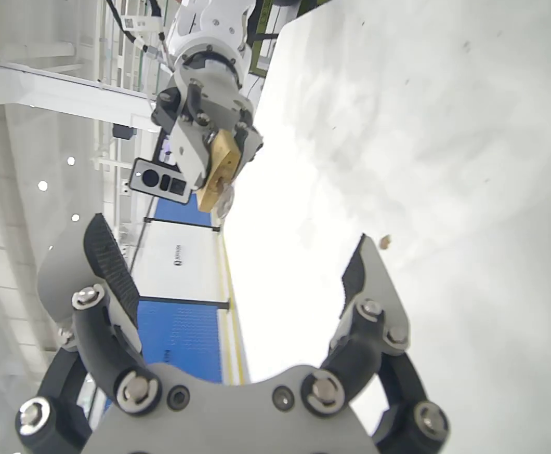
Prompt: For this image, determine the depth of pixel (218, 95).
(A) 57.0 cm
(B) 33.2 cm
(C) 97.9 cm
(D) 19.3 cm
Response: D

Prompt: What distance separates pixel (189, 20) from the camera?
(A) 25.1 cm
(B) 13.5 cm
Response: A

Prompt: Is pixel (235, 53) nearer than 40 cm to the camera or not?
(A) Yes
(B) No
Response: A

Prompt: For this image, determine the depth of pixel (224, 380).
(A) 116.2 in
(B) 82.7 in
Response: B

